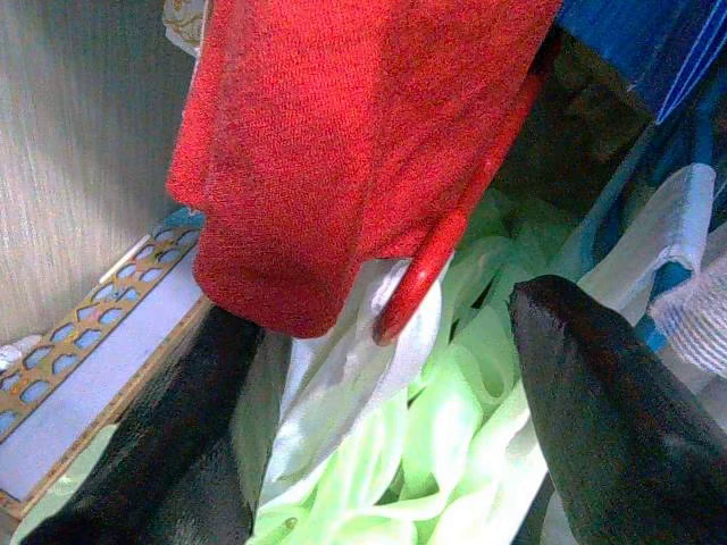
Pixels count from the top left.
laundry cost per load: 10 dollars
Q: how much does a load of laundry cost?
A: a load of laundry costs 10 dollars.
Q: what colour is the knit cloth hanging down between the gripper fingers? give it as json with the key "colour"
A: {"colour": "red"}
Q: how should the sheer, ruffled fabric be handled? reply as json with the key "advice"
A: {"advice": "grip it gently and lift slowly so it doesn't snag or tear"}
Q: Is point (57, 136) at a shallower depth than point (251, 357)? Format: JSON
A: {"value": false}
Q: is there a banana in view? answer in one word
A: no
